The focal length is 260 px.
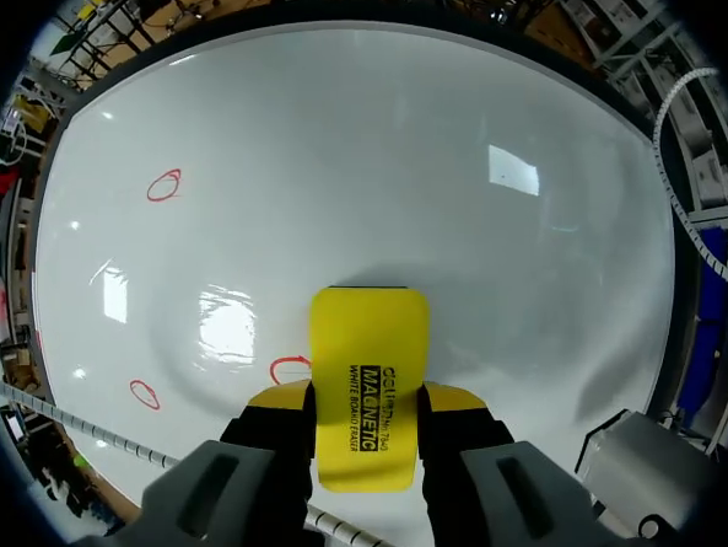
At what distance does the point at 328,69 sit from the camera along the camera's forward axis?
5.24 inches

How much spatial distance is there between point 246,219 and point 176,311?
0.078m

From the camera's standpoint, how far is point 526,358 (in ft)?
0.433

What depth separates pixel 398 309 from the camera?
9.7cm

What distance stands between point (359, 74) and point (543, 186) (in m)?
0.140

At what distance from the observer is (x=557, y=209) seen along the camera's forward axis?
131 mm

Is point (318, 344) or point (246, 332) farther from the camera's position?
point (246, 332)

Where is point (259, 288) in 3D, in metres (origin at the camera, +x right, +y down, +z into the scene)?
(-0.057, 0.008, 0.134)

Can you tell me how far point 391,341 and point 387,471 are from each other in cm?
6.3

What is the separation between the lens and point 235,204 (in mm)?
134

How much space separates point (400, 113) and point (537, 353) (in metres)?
0.170

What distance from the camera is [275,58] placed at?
0.134 meters

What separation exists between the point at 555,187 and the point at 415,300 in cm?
13.2

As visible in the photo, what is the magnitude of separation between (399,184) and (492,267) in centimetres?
6.9

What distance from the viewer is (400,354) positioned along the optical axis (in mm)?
95

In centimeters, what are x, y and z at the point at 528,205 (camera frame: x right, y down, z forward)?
(10.1, -4.1, 13.2)

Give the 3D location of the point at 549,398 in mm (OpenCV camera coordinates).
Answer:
(130, 89, 132)

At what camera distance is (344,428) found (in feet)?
0.304

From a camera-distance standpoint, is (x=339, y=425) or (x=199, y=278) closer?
(x=339, y=425)

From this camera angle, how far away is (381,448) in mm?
92
